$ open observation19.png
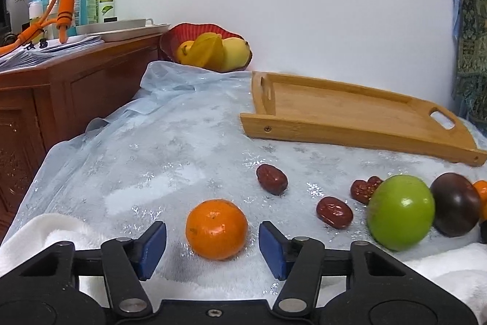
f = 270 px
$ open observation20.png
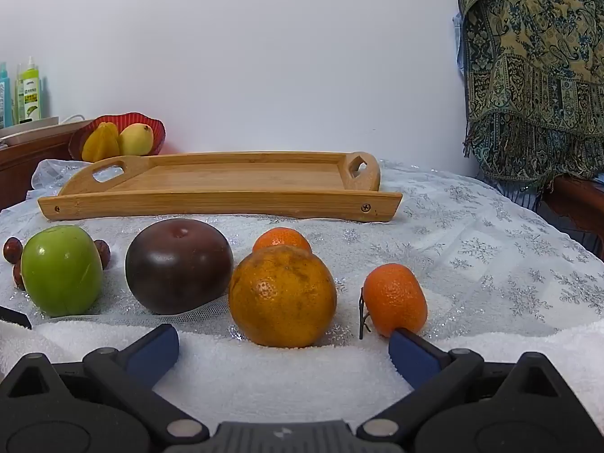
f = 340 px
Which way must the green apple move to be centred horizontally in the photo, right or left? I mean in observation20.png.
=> Right.
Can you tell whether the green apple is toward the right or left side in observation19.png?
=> Right.
